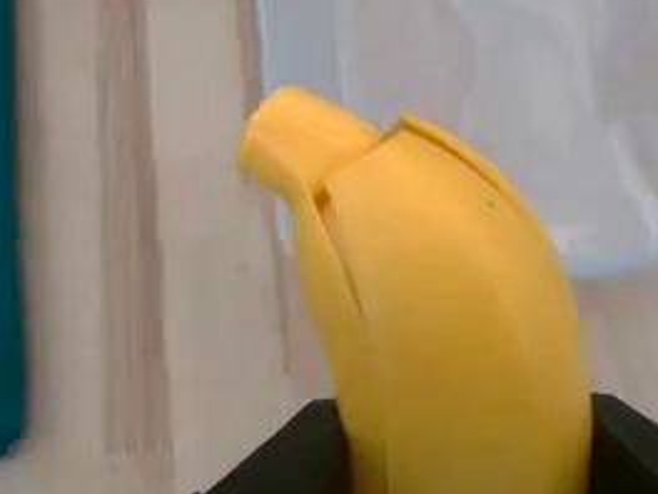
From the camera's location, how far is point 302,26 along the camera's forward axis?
321mm

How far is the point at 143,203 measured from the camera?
1.050 ft

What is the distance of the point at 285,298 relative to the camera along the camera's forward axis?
0.984 ft

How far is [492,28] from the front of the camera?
11.97 inches

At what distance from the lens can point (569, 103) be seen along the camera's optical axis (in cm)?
29.2

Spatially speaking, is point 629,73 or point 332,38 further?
point 332,38

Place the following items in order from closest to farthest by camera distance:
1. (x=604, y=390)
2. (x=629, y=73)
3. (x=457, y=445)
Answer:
(x=457, y=445) → (x=604, y=390) → (x=629, y=73)

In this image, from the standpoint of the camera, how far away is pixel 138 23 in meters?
0.337

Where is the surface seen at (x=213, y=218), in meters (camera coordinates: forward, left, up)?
(0.312, 0.043, 0.010)

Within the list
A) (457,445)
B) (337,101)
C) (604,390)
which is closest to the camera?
(457,445)

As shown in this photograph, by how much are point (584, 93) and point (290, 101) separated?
21.6 centimetres

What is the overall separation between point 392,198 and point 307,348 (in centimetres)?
20.6

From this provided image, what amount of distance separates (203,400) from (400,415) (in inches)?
8.52

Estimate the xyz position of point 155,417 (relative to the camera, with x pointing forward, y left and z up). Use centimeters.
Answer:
(30.1, 6.4, -6.4)

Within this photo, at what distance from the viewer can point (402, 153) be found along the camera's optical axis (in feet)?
0.317

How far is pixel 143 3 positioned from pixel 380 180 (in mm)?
272

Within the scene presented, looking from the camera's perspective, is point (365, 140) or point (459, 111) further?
point (459, 111)

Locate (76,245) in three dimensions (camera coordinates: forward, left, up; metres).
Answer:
(0.323, 0.098, 0.000)

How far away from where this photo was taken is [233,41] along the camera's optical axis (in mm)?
326

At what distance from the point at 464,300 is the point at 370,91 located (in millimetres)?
228

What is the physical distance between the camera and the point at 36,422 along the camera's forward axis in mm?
311

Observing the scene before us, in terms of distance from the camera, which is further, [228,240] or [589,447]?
[228,240]

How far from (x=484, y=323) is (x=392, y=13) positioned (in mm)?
243
